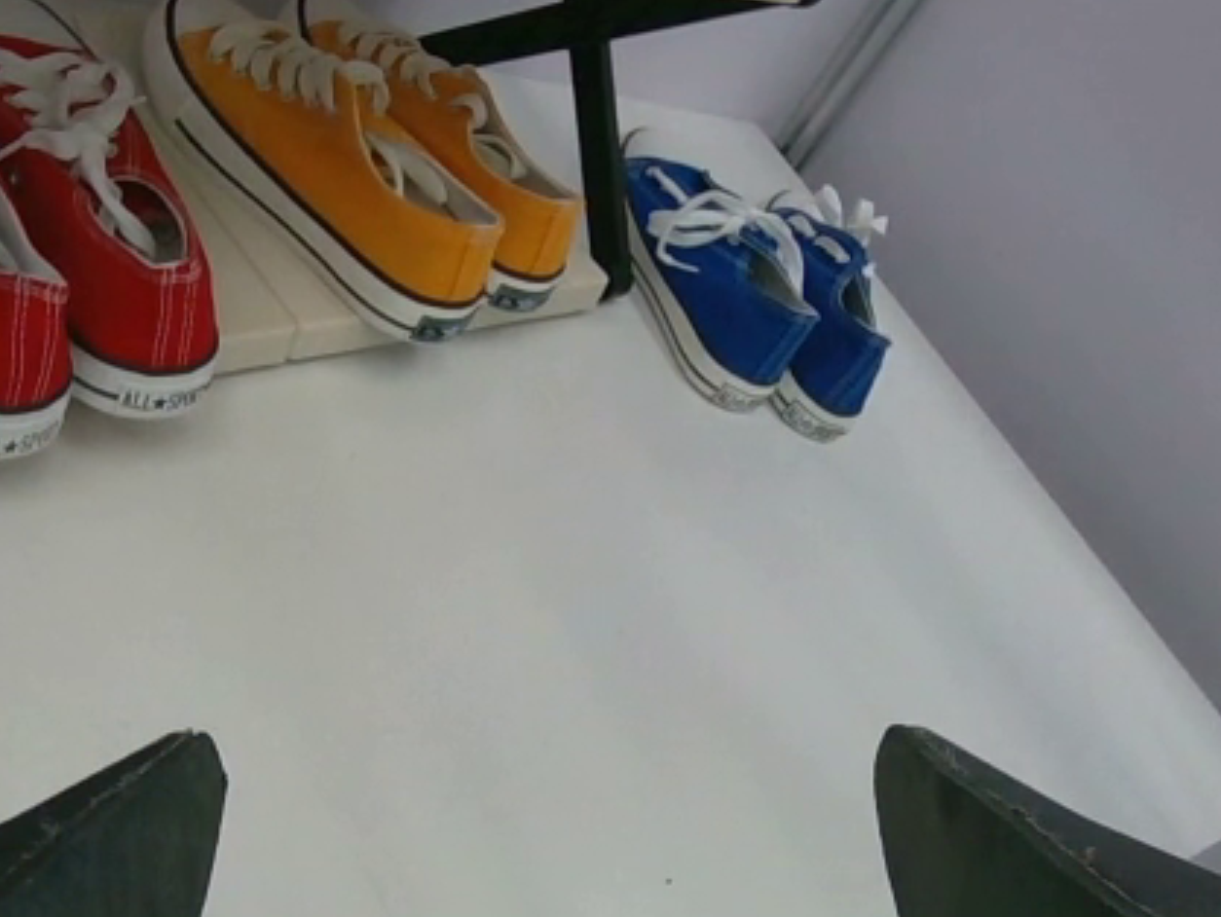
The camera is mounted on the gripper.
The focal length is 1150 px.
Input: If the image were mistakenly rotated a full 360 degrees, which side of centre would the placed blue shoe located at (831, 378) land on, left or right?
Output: right
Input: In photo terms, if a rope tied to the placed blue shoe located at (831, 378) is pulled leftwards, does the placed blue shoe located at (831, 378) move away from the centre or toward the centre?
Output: toward the centre
